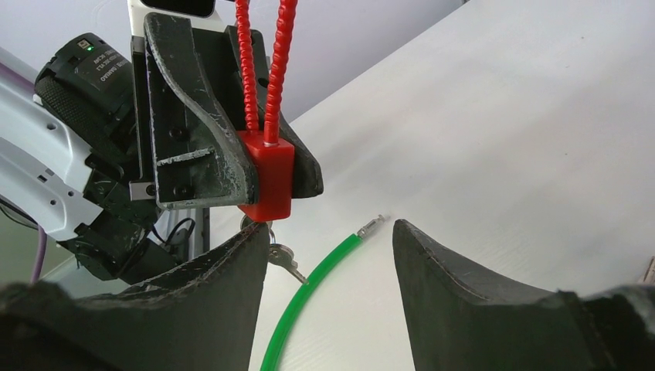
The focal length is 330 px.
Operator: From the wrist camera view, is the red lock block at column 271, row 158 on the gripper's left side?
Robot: yes
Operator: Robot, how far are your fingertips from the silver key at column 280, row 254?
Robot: 1 inch
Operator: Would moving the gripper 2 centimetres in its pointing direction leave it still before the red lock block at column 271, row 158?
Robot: no
